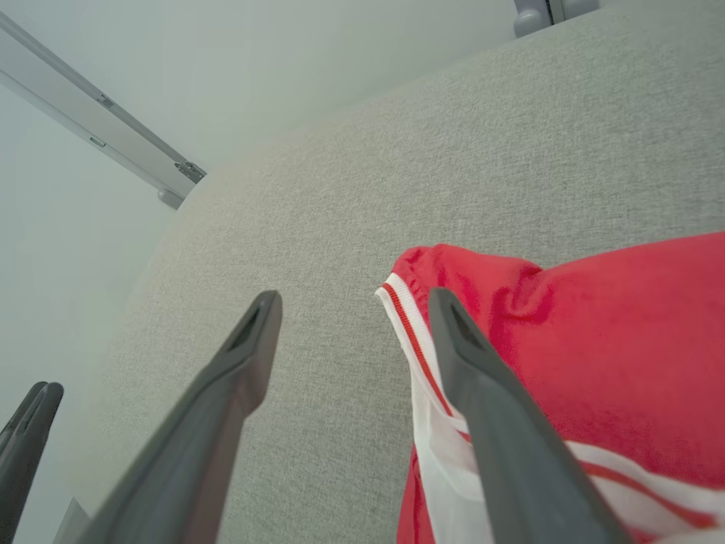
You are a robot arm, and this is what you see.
nearest pick (the surface at (393, 203), the surface at (383, 35)):
The surface at (393, 203)
line length the surface at (393, 203) to the surface at (195, 140):
975mm
camera-to-surface at (195, 140) distance:
1046mm
true distance the surface at (383, 35) to the surface at (377, 429):
651mm
the surface at (377, 429) camera range:
206mm
the surface at (343, 400) depth (from camera):
227mm
the surface at (328, 30) depth (from camera):
648mm
the surface at (489, 447) depth value:
71mm
